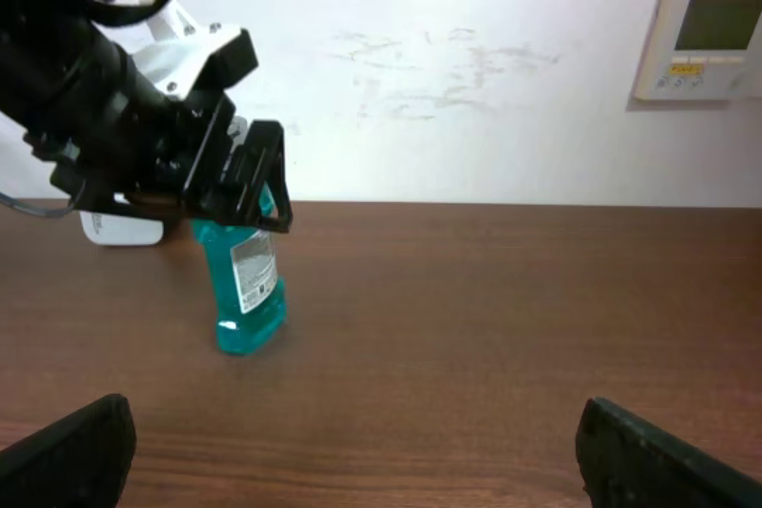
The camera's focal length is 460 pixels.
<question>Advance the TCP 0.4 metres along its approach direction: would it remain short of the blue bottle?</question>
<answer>No.</answer>
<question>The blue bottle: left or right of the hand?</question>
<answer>Left.</answer>
